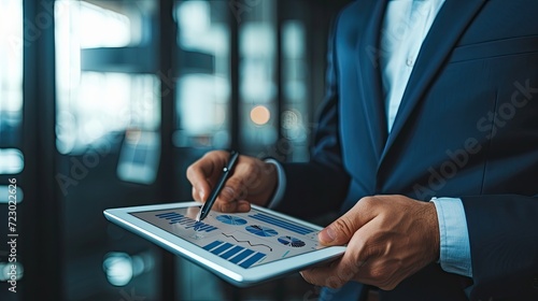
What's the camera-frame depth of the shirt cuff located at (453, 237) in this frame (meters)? 0.657
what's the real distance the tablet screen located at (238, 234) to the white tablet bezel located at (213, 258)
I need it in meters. 0.101
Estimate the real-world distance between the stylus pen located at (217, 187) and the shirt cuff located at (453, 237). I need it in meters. 0.328
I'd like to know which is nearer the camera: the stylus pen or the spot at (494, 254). spot at (494, 254)
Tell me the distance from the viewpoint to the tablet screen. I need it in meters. 0.694
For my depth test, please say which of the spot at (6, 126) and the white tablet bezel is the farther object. spot at (6, 126)
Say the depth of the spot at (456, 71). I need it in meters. 0.742
